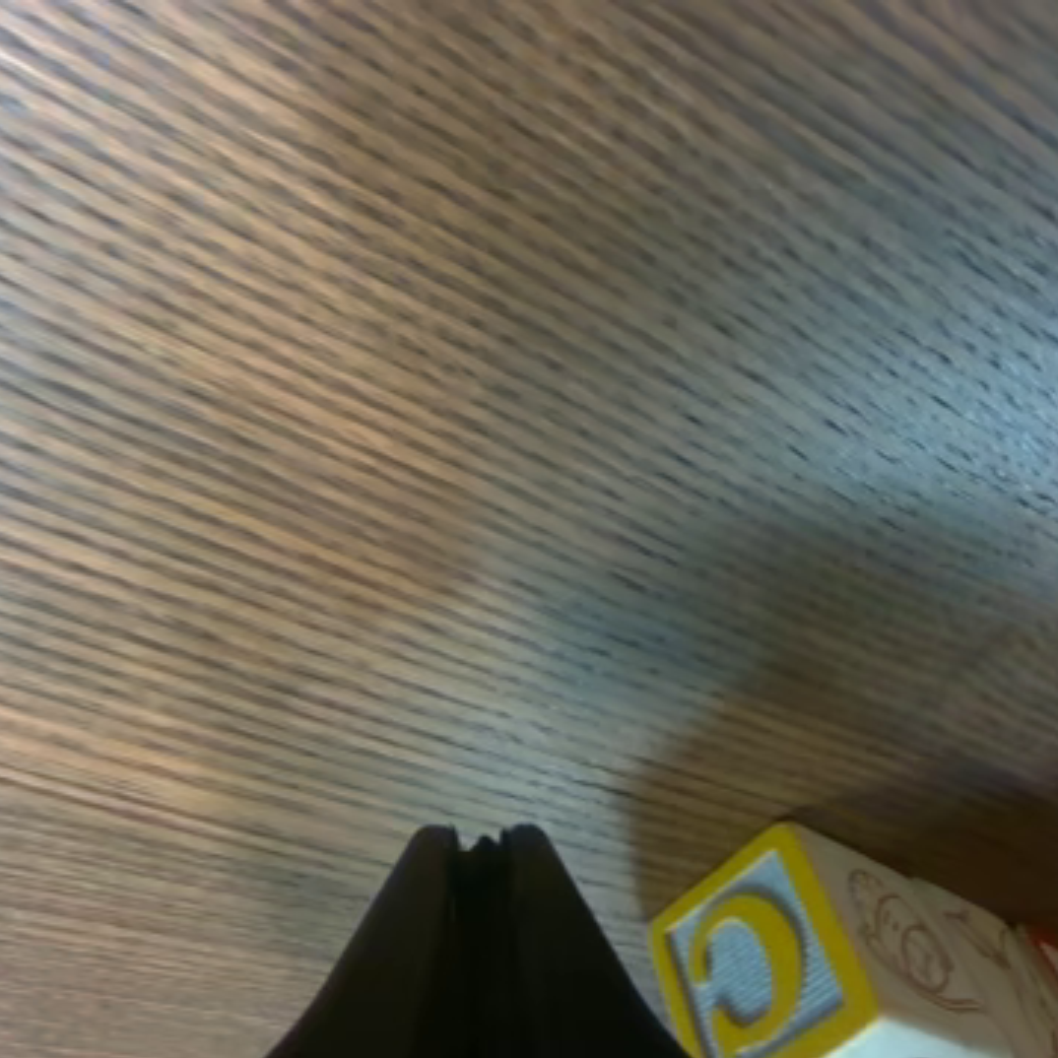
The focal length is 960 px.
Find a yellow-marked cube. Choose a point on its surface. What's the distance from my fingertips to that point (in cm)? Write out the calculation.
Where the fingertips would meet: at (482, 874), depth ≈ 9.5 cm
Yellow-marked cube: at (814, 973), depth ≈ 11.6 cm
Forward = object depth − fingertip depth = 11.6 − 9.5 = 2.1 cm
Right of the fingertips ≈ 4.0 cm
Down from the fingertips ≈ 2.0 cm
Distance = √(forward² + right² + down²) = √(2.1² + 4.0² + 2.0²) = 4.9 cm
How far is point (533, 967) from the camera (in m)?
0.07
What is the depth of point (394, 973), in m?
0.06
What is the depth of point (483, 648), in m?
0.11
